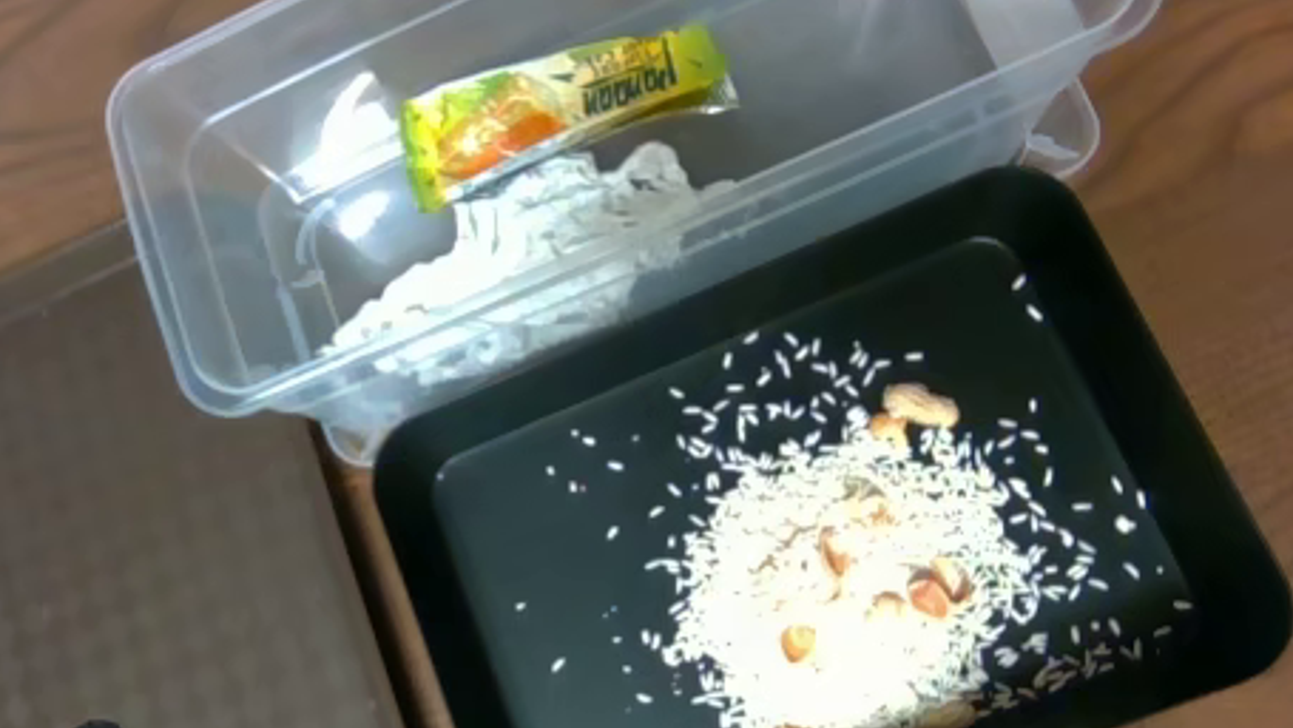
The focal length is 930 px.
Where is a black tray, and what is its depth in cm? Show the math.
Pixel: (939, 280)
Opposite edges: (440, 677), (1183, 400)
Apparent size = sqrt((1183 - 440)**2 + (677 - 400)**2) = 793 px
Real size ~ 27.5 cm
Depth = focal length * real size / apparent size = 930 * 27.5 / 793 = 32.3 cm
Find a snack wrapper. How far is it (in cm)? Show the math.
Pixel: (527, 109)
Opposite edges: (408, 158), (717, 51)
Apparent size = sqrt((717 - 408)**2 + (158 - 51)**2) = 327 px
Real size ~ 13.2 cm
Depth = focal length * real size / apparent size = 930 * 13.2 / 327 = 37.5 cm
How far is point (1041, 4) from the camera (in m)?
0.305
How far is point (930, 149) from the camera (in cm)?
29.2
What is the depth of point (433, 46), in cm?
34.8
